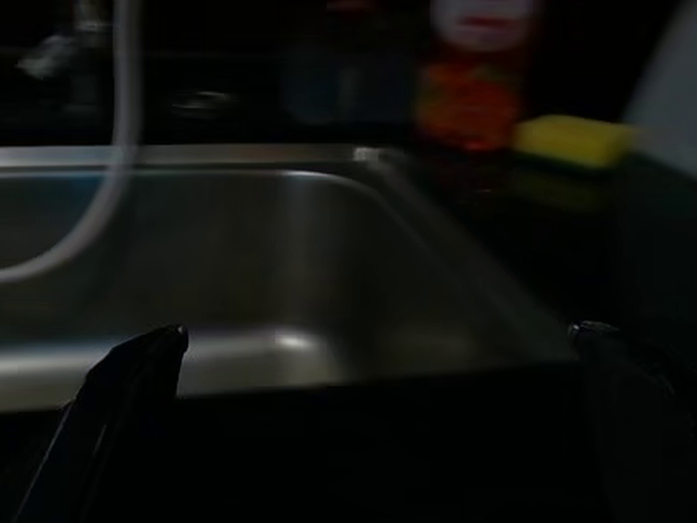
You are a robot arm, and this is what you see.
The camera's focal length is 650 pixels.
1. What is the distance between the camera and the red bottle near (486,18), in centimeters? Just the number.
53.9
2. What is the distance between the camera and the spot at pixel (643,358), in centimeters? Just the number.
9.2
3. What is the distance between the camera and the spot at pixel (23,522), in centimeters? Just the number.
6.5
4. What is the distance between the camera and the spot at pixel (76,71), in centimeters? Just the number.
55.1
